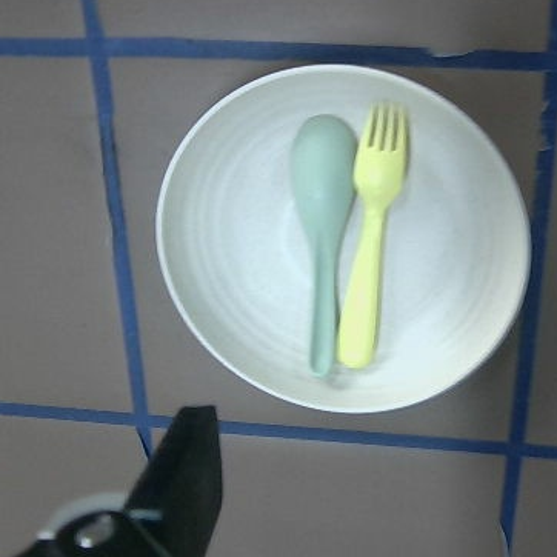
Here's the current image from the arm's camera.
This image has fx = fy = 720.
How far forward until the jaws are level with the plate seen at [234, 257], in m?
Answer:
Around 0.253 metres
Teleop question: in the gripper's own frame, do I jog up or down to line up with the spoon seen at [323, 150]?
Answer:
Up
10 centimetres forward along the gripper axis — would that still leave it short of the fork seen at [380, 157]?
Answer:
Yes
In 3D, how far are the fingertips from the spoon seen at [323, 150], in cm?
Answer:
Around 23.9 centimetres
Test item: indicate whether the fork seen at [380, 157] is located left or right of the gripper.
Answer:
Left
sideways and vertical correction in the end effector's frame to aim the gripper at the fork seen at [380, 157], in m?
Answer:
Left: 0.017 metres and up: 0.039 metres
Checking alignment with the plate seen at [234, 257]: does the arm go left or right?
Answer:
Left
